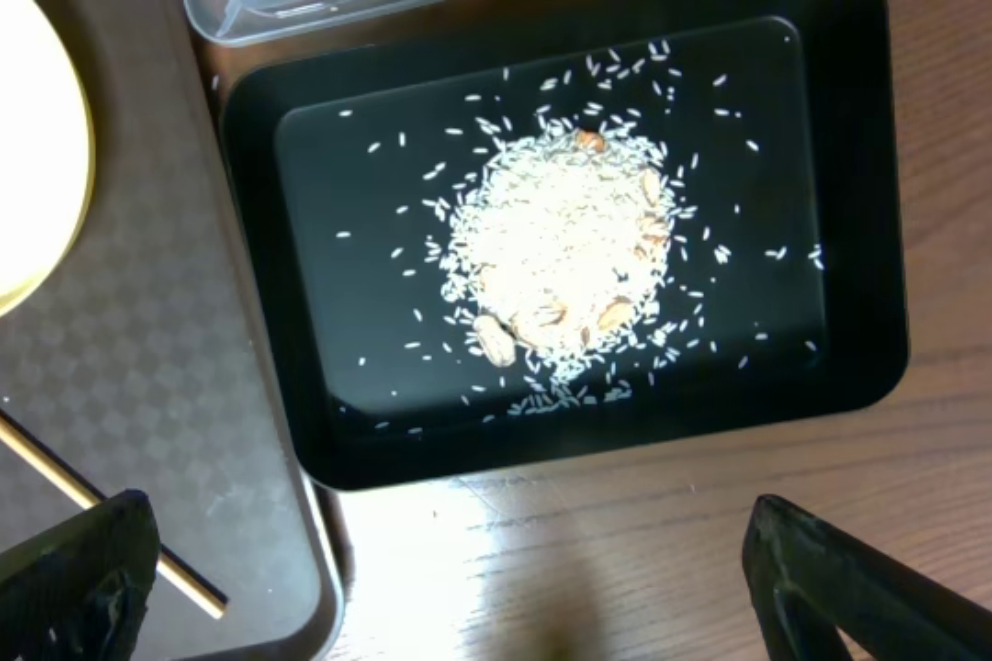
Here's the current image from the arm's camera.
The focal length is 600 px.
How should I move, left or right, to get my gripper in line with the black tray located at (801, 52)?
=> right
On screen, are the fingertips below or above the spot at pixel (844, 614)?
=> above
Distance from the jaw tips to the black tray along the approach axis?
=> 226 mm
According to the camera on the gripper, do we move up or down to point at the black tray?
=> up
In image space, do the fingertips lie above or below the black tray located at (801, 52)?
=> below
